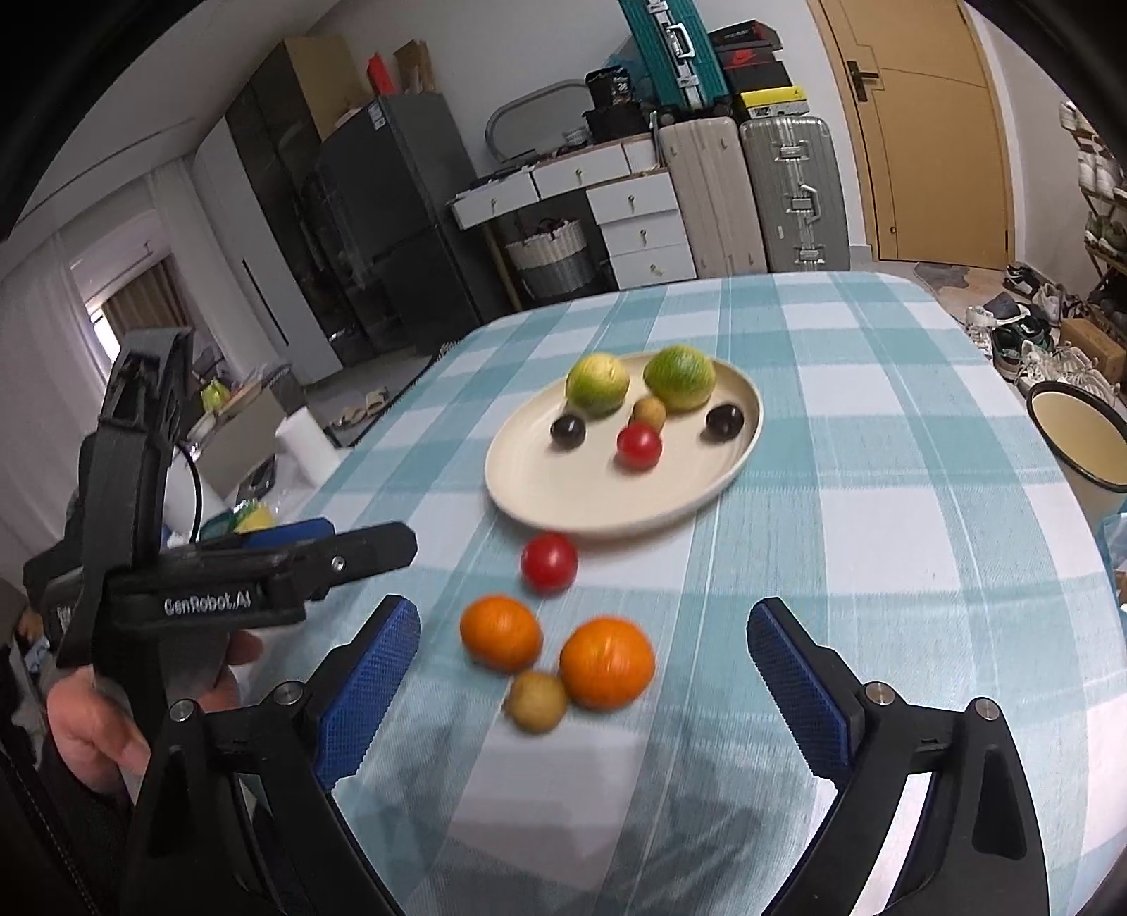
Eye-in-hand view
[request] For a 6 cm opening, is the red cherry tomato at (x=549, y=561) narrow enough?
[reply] Yep.
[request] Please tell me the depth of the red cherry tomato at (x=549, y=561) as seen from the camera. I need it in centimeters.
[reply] About 23.1 cm from the camera.
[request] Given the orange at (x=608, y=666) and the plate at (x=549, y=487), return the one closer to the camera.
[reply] The orange is closest.
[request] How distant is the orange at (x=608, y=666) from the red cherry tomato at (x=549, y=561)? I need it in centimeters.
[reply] Somewhere around 7.5 cm.
